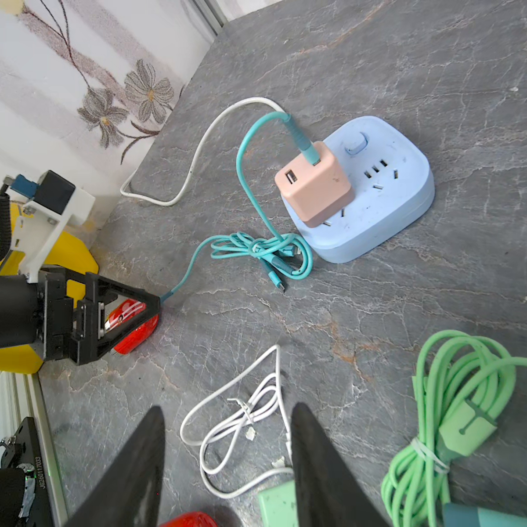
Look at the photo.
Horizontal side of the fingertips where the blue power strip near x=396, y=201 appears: right
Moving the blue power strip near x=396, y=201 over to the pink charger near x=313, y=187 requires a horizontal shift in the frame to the left.
